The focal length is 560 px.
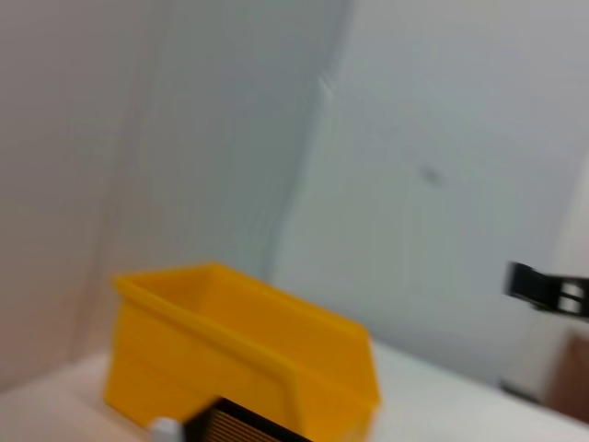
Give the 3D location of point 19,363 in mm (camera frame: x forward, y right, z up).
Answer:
(469, -222, -116)

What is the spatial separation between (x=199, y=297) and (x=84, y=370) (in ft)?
0.416

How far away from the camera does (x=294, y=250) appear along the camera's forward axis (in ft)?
2.906

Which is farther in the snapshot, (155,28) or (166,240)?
(166,240)

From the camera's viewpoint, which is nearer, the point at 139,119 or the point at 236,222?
the point at 139,119

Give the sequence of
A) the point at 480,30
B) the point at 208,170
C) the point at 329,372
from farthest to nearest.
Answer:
the point at 480,30 → the point at 208,170 → the point at 329,372

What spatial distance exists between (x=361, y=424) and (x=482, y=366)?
40.9 cm

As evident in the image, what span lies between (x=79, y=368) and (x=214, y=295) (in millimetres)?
145

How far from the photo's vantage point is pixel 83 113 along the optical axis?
445 millimetres

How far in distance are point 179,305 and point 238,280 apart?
7.4cm

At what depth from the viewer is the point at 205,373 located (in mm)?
451

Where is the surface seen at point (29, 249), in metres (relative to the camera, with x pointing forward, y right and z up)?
(0.441, -0.201, -0.020)

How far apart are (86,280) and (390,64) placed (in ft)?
1.910

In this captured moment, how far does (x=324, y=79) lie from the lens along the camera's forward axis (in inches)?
31.15

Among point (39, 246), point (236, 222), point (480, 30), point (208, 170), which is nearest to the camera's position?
point (39, 246)

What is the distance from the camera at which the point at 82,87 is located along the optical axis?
0.437 m

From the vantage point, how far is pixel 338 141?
2.954ft

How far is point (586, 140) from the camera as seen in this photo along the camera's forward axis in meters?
0.795

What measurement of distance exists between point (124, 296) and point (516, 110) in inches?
24.50

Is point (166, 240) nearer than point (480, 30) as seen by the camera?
Yes

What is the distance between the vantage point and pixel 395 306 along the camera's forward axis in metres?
0.886

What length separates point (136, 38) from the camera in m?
0.470

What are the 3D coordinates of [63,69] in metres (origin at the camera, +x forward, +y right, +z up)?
(0.418, -0.166, 0.114)
